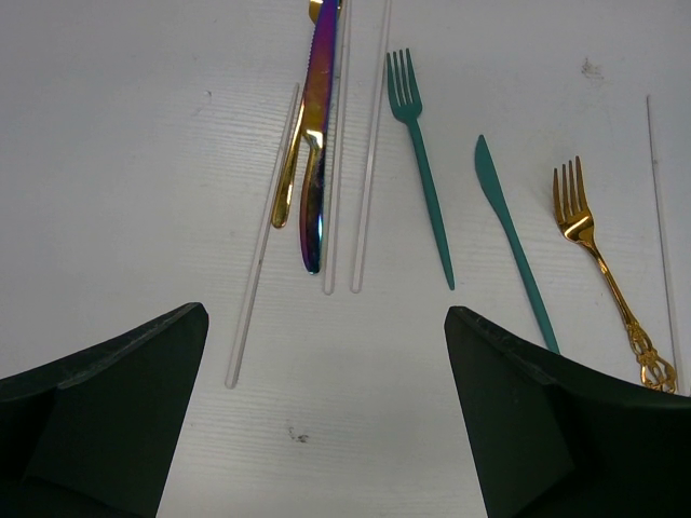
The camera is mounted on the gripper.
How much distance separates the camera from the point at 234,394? It's 31.6 cm away.
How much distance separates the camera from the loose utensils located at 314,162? It's 30.8 cm away.
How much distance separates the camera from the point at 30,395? It's 6.9 cm away.
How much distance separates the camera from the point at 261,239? It's 31.1 cm away.
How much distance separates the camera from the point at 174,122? It's 30.8 cm away.
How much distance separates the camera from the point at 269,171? It's 31.1 cm away.
